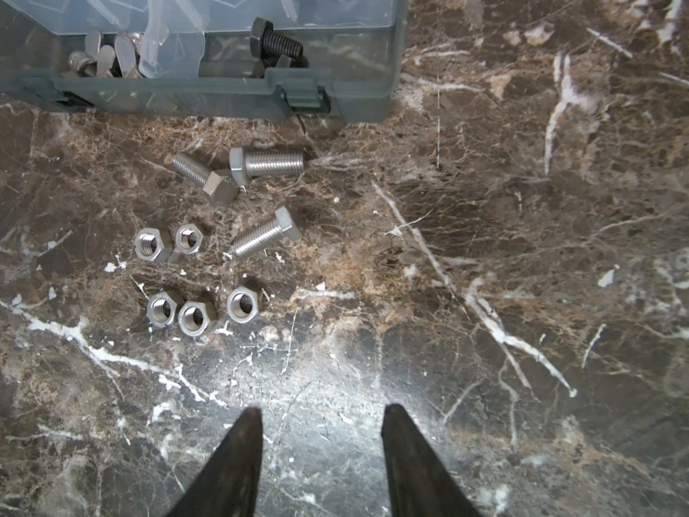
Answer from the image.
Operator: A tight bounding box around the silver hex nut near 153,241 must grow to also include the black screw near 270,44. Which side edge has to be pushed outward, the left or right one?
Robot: right
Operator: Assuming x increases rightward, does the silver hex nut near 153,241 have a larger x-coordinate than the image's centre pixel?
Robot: no
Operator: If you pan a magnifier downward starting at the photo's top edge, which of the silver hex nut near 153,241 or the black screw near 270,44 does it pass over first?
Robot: the black screw
